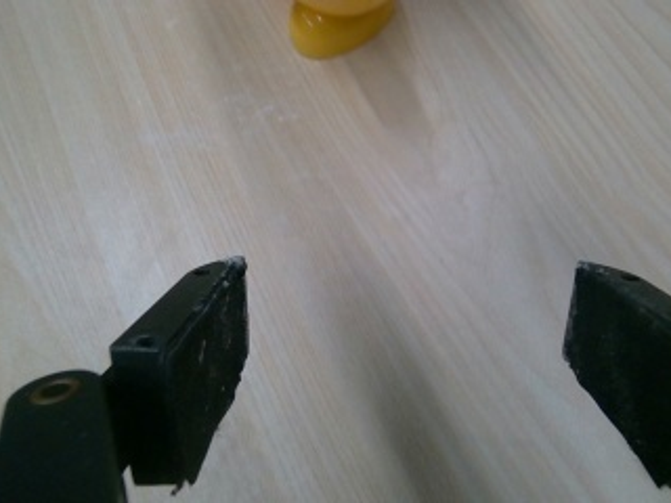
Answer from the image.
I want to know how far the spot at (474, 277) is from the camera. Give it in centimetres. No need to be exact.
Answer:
The spot at (474, 277) sits about 17 cm away.
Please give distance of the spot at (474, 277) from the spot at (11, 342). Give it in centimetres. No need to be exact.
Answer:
approx 17 cm
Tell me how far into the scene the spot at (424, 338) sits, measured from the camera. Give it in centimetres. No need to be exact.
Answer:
About 16 cm.
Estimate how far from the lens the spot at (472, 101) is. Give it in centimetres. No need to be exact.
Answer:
Estimated at 19 cm.
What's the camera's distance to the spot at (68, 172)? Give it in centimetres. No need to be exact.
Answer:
Depth: 19 cm.
